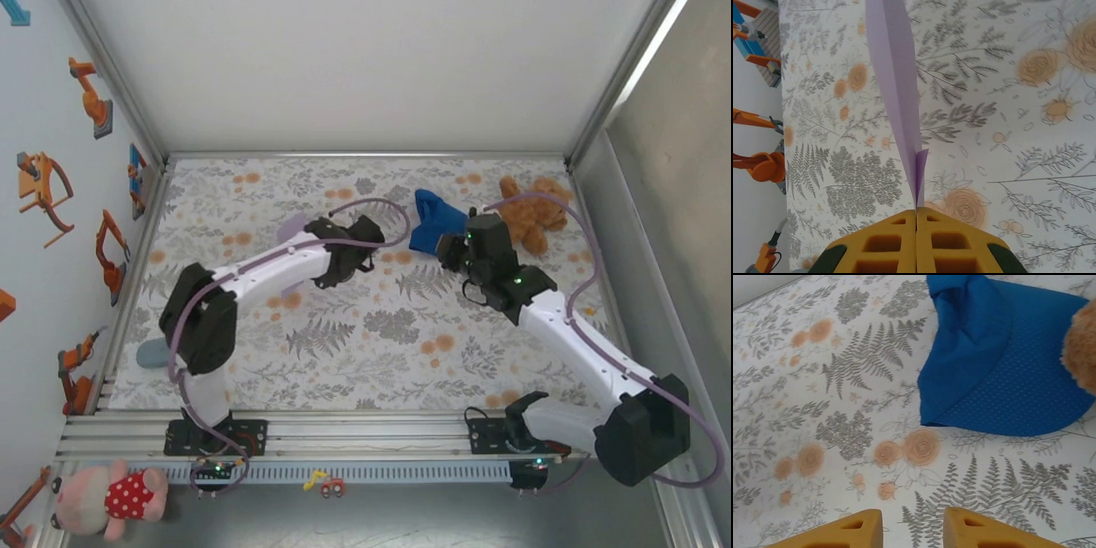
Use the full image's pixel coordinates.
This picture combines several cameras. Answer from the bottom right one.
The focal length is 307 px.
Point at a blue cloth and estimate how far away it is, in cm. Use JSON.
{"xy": [1003, 367], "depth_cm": 26.0}
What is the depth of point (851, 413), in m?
0.370
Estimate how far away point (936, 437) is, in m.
0.312
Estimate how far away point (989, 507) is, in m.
0.268
